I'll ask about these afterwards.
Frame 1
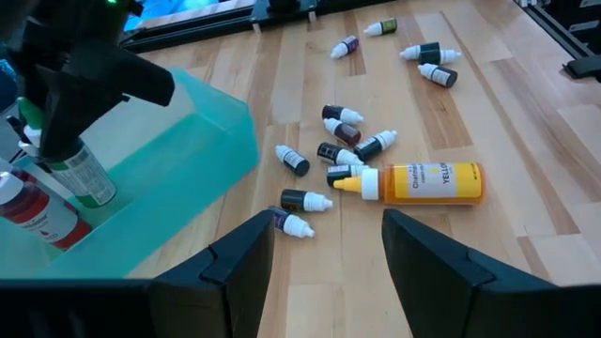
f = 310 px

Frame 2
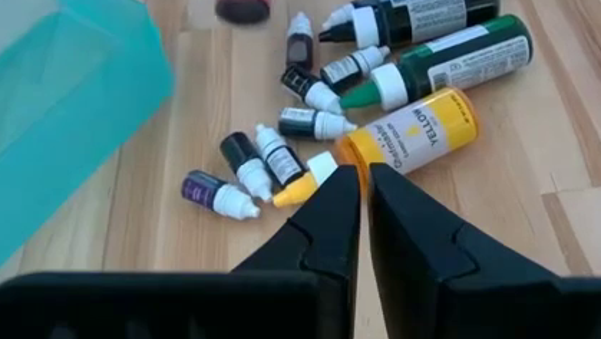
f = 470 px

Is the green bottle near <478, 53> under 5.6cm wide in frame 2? Yes.
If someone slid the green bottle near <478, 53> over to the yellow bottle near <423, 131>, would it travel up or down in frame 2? Down.
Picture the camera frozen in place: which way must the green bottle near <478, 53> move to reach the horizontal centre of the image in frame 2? Left.
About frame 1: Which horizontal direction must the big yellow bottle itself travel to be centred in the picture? Left.
